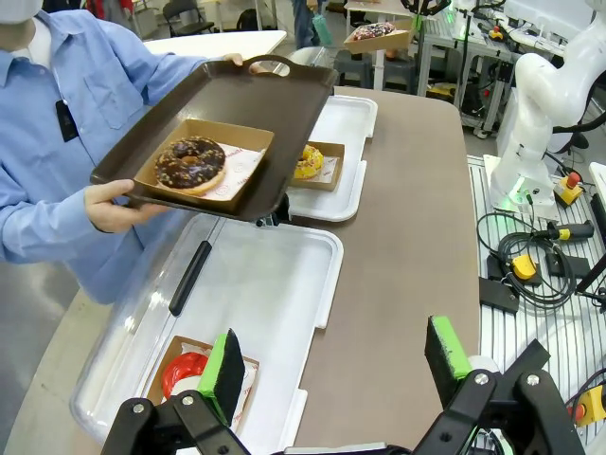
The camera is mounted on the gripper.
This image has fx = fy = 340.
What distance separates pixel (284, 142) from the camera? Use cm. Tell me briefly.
The estimated depth of pixel (284, 142) from the camera is 51 centimeters.
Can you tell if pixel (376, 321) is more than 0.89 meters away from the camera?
no
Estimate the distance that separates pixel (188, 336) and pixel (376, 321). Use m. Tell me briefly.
Taking depth into account, pixel (188, 336) and pixel (376, 321) are 0.30 meters apart.
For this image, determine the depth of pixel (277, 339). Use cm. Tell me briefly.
From where the picture was taken, pixel (277, 339) is about 51 centimeters away.
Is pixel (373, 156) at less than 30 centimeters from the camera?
no
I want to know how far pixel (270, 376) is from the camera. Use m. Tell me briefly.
The depth of pixel (270, 376) is 0.47 meters.
